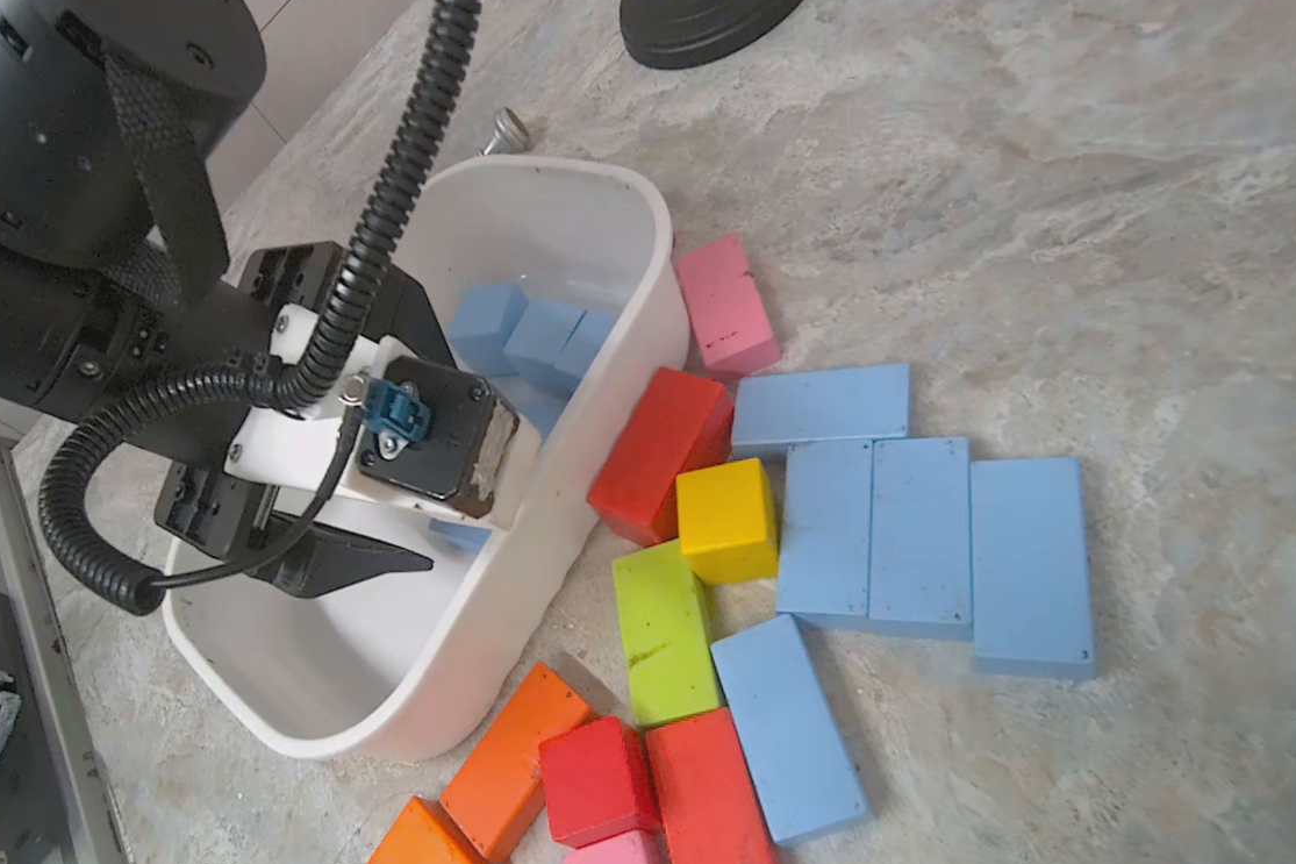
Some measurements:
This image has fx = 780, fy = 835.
closer to camera (the long light-blue building block at [802, 407] vs the long matte sky-blue brick at [1026, 494]): The long matte sky-blue brick.
the long matte sky-blue brick at [1026, 494] max extent: 6.3 cm.
